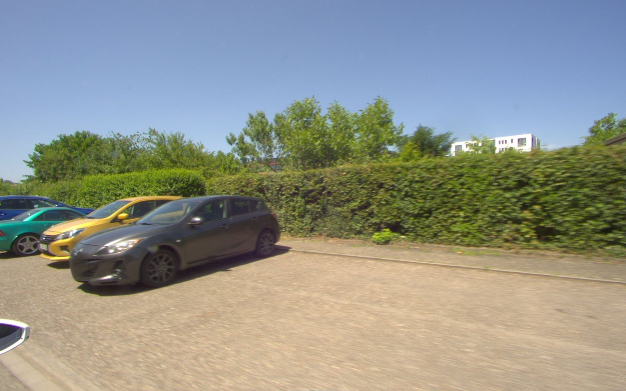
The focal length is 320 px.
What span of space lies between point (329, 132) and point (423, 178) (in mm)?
3791

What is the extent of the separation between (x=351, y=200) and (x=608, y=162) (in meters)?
5.64

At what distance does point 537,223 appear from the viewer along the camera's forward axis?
268 inches

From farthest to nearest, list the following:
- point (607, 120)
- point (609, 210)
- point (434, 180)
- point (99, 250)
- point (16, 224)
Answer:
1. point (607, 120)
2. point (16, 224)
3. point (434, 180)
4. point (609, 210)
5. point (99, 250)

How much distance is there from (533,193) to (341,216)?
469cm

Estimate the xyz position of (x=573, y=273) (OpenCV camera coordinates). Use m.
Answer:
(4.35, 1.16, 5.36)

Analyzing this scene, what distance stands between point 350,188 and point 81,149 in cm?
3807

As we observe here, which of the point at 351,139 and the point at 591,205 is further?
the point at 351,139

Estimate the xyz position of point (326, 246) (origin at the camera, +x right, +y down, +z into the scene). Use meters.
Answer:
(0.36, 1.16, 8.55)

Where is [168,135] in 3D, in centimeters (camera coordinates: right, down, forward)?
(-990, -433, 2178)

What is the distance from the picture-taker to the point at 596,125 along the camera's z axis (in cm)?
2713

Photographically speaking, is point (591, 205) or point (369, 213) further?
point (369, 213)

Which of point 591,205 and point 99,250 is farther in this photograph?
point 591,205

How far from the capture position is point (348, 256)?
728 cm

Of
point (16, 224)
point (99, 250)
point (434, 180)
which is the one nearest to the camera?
point (99, 250)

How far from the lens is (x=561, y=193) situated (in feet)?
21.3

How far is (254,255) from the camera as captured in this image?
308 inches

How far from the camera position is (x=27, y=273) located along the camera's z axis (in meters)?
6.64

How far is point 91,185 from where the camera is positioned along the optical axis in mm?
16970

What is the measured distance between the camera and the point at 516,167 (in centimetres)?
685

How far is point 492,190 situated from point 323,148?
556cm

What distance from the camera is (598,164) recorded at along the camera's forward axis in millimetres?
6115

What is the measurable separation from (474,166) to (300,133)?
17.7 feet
